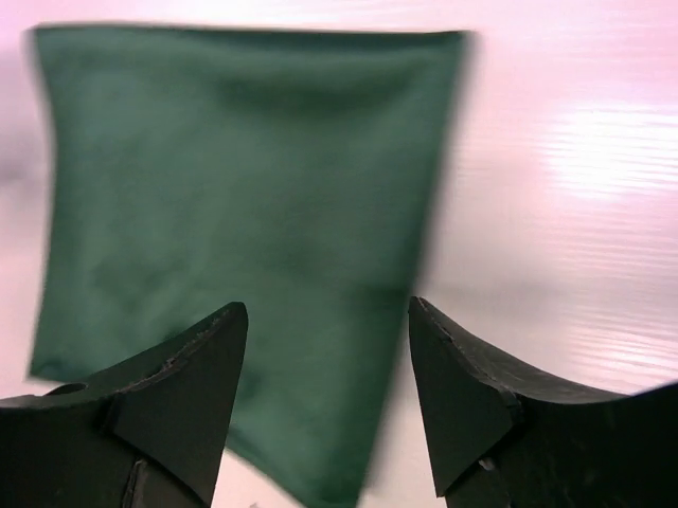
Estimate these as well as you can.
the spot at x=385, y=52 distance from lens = 193 mm
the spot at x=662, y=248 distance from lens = 165 mm
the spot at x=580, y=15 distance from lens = 164 mm
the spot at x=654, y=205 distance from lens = 164 mm
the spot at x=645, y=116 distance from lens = 160 mm
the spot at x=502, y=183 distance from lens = 184 mm
